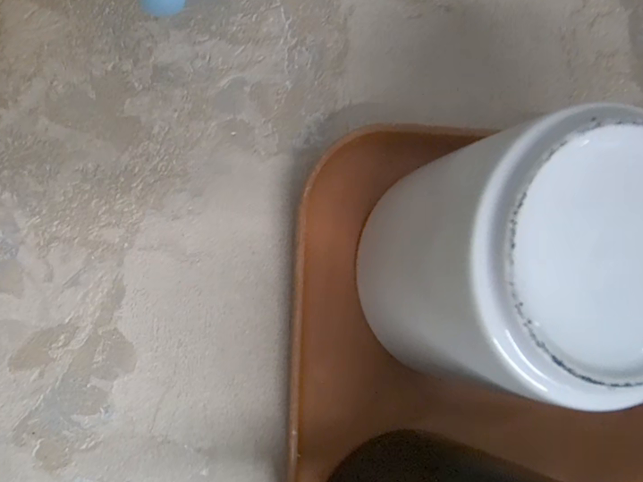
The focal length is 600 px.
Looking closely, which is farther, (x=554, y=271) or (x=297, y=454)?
(x=297, y=454)

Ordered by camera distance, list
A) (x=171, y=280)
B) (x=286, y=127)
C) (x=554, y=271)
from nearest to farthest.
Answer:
(x=554, y=271)
(x=171, y=280)
(x=286, y=127)

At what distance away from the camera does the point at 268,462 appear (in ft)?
0.78

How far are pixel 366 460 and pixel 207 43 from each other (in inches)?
6.52

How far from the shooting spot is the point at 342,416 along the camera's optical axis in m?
0.25

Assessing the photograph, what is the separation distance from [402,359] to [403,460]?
0.128 ft

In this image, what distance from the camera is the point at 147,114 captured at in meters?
0.23

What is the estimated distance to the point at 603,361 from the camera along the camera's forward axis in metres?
0.19

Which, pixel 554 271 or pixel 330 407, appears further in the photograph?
pixel 330 407

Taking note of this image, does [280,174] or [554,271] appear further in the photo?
[280,174]

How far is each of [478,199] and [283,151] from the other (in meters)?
0.09

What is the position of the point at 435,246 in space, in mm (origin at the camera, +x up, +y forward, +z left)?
(-2, 201, -32)

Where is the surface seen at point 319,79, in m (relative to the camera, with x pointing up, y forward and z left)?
(0.060, 0.260, 0.004)

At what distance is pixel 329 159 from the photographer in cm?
24.5

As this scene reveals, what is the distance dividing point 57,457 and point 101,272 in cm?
7.0

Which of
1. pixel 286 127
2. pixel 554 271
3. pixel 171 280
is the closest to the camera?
pixel 554 271

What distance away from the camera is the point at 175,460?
226 millimetres

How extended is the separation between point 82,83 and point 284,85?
0.264 ft

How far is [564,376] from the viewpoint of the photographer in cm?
18.6

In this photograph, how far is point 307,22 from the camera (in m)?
0.26

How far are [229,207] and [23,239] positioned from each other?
82 millimetres

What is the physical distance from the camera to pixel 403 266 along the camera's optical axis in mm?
220

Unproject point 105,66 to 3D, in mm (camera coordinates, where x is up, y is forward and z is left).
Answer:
(64, 230, 85)
